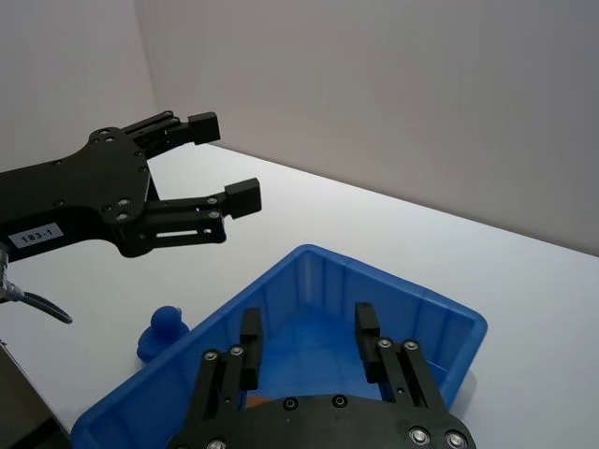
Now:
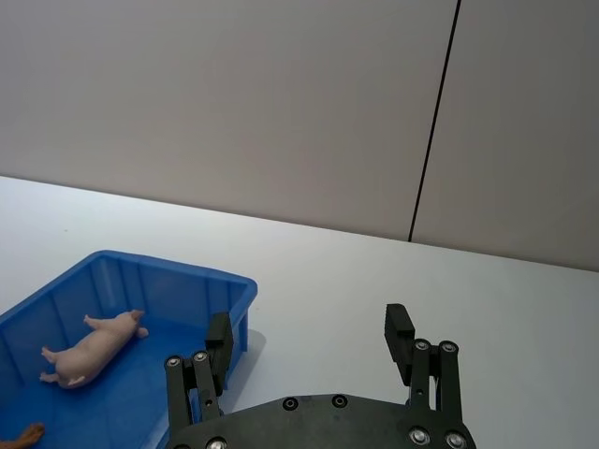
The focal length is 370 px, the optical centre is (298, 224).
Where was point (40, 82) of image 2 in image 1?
[251, 58]
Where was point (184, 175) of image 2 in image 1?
[378, 159]
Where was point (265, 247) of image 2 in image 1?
[468, 255]
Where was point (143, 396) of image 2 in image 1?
hidden
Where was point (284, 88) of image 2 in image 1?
[529, 63]
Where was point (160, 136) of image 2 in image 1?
[359, 115]
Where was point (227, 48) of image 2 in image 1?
[459, 13]
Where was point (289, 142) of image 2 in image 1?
[519, 132]
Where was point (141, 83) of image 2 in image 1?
[348, 58]
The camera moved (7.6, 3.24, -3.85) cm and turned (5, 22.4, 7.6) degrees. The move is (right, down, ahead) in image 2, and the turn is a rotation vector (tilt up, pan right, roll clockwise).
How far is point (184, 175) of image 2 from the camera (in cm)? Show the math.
Same point in image 1: (378, 159)
Lens distortion: small
With the camera's turn undone = (378, 159) rotated by (-5, -22.4, -7.6) degrees = (225, 192)
Shift in x = 225 - 184 = 41 px
Pixels from centre = 225 - 298 = -73 px
Depth = (focal length * move right - pixels from centre * move ahead) / shift = (370 * 7.6 - (-73) * (-3.85)) / 41 = (2812 - 281.05) / 41 = 2530.95 / 41 = 61.7 cm
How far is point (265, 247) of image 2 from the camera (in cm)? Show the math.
Same point in image 1: (468, 255)
Lens distortion: small
With the camera's turn undone = (468, 255) rotated by (-5, -22.4, -7.6) degrees = (318, 272)
Shift in x = 318 - 265 = 53 px
Pixels from centre = 318 - 298 = 20 px
Depth = (focal length * move right - pixels from centre * move ahead) / shift = (370 * 7.6 - 20 * (-3.85)) / 53 = (2812 - (-77)) / 53 = 2889 / 53 = 54.5 cm
